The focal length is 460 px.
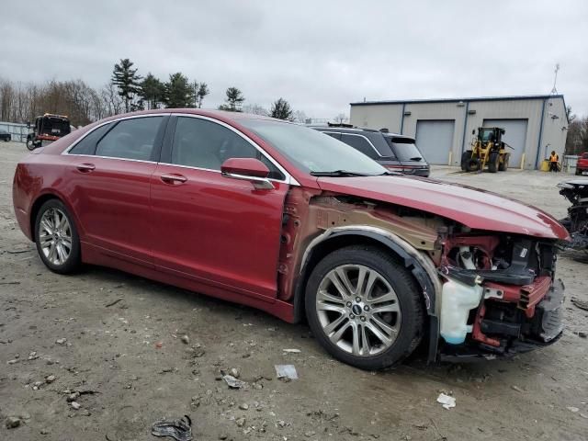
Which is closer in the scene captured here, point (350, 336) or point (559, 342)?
point (350, 336)

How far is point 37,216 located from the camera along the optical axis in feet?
15.2

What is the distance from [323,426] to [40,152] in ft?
13.3

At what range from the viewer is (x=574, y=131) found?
5912cm

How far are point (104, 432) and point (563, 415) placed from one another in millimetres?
2450

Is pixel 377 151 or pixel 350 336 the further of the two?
pixel 377 151

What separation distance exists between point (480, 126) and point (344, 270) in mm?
35069

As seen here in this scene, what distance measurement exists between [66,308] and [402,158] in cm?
766

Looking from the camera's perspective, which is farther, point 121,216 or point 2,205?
point 2,205

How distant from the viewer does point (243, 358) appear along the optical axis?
9.93 feet

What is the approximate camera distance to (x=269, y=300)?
3.22 metres

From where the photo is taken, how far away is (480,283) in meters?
2.60

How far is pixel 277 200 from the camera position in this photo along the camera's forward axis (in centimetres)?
310

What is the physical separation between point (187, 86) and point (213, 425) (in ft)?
199

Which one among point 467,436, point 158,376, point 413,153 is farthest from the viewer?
point 413,153

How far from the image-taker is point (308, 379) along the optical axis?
9.20ft

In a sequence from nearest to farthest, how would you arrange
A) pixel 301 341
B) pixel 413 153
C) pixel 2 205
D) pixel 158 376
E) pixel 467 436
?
1. pixel 467 436
2. pixel 158 376
3. pixel 301 341
4. pixel 2 205
5. pixel 413 153

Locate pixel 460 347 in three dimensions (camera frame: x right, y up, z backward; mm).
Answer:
(986, -752, -2732)

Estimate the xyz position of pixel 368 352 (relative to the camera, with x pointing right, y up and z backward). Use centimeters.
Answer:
(47, -82, -288)

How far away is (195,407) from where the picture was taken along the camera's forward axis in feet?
8.13

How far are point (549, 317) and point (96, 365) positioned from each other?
2.79 meters

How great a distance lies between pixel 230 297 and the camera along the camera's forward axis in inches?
135

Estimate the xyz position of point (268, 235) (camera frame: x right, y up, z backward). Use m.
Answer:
(-0.17, -0.10, -3.12)
